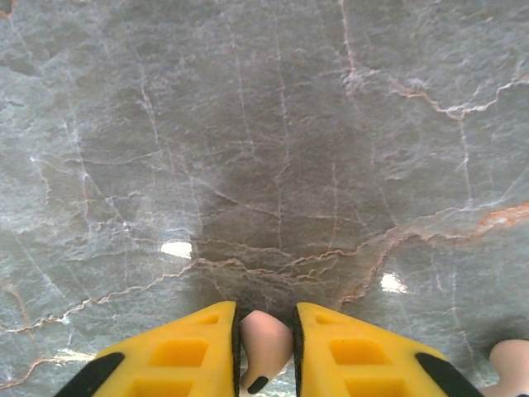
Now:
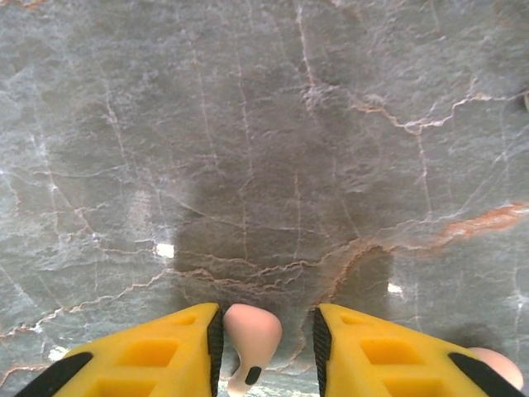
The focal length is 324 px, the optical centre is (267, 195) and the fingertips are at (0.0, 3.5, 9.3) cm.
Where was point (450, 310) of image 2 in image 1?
[489, 301]
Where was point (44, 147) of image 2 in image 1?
[76, 134]
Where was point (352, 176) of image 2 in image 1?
[391, 163]
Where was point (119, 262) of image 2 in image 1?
[149, 252]
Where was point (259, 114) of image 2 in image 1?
[297, 99]
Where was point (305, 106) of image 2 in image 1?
[345, 91]
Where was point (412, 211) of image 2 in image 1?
[452, 199]
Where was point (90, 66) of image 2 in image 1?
[126, 50]
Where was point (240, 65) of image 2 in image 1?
[280, 49]
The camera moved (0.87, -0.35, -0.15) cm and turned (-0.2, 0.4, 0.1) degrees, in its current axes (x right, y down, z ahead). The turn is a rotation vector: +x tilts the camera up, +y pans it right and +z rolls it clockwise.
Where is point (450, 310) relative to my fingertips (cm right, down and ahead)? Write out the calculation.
Same point in image 1: (489, 301)
Lens distortion: small
Corrected for the turn = (489, 301) rotated by (0.2, -0.4, -0.1) degrees = (486, 299)
Disparity in x = 486 - 450 = 36 px
Pixels from centre = 486 - 267 = 219 px
Depth = (focal length × move right - pixels from centre × move ahead) / disparity = (324 × 0.87 - 219 × (-0.15)) / 36 = (281.88 - (-32.85)) / 36 = 314.73 / 36 = 8.7 cm
Right of the camera = (x - centre x) × depth / focal length = (450 - 267) × 8.7 / 324 = 4.9 cm
Down from the camera = (y - centre y) × depth / focal length = (310 - 195) × 8.7 / 324 = 3.1 cm
Offset = (right, down, depth) - fingertips = (4.9, 3.1, 8.7) - (0.0, 3.5, 9.3) = (4.9, -0.4, -0.6) cm
If I closed now, would that point be between the fingertips? maybe
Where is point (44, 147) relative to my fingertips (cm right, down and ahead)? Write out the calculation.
Same point in image 1: (76, 134)
Lens distortion: small
Corrected for the turn = (76, 134) rotated by (0.2, -0.4, -0.1) degrees = (73, 133)
Disparity in x = 73 - 44 = 29 px
Pixels from centre = 73 - 267 = -194 px
Depth = (focal length × move right - pixels from centre × move ahead) / disparity = (324 × 0.87 - (-194) × (-0.15)) / 29 = (281.88 - 29.1) / 29 = 252.78 / 29 = 8.7 cm
Right of the camera = (x - centre x) × depth / focal length = (44 - 267) × 8.7 / 324 = -6.0 cm
Down from the camera = (y - centre y) × depth / focal length = (147 - 195) × 8.7 / 324 = -1.3 cm
Offset = (right, down, depth) - fingertips = (-6.0, -1.3, 8.7) - (0.0, 3.5, 9.3) = (-6.0, -4.8, -0.6) cm
If I closed now, would that point be between the fingertips? no
